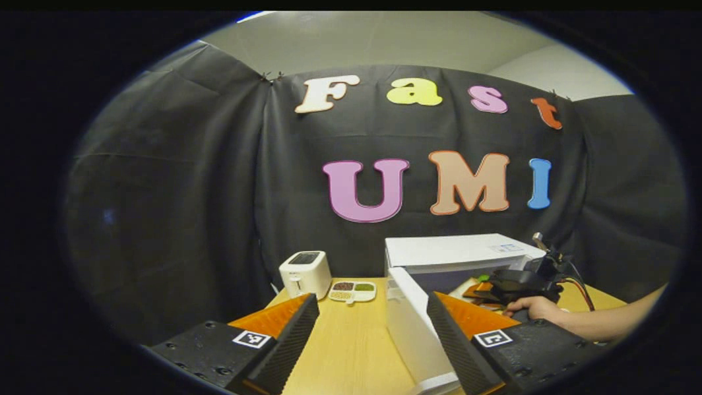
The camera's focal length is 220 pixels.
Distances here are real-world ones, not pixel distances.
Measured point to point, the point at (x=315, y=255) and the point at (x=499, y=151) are 835 mm apart.
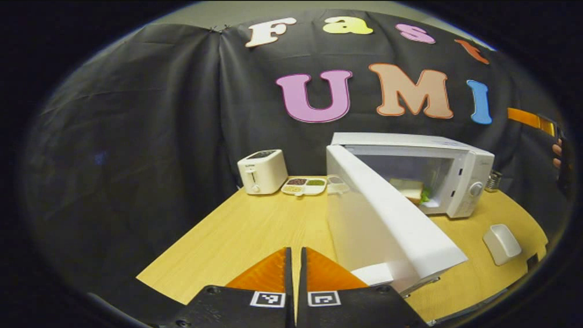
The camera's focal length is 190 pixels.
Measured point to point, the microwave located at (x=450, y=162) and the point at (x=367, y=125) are 395 mm apart.
